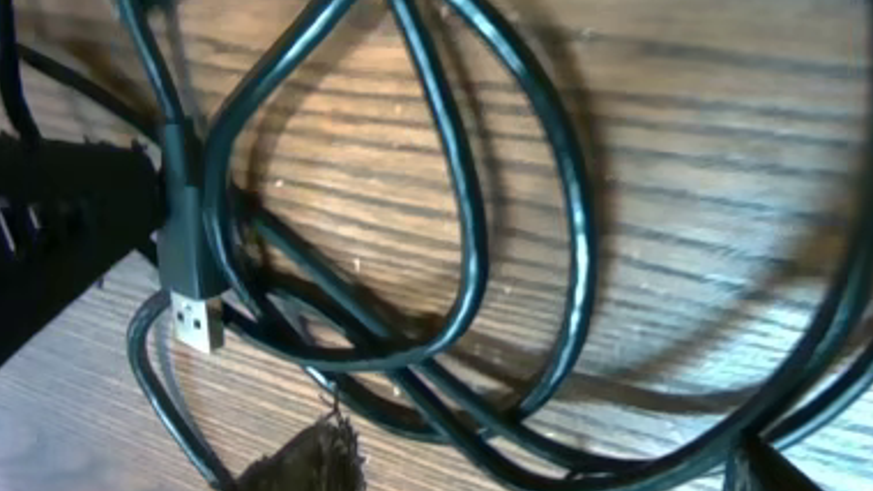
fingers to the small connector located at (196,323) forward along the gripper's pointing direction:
2.4 in
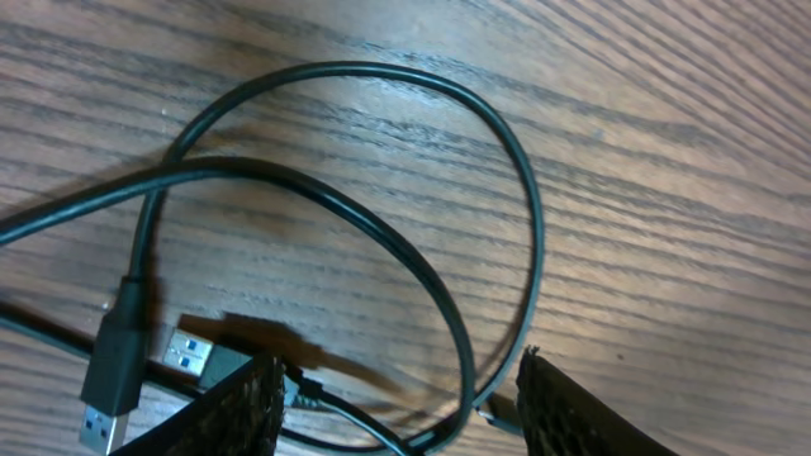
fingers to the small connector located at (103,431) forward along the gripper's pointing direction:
0.3 in
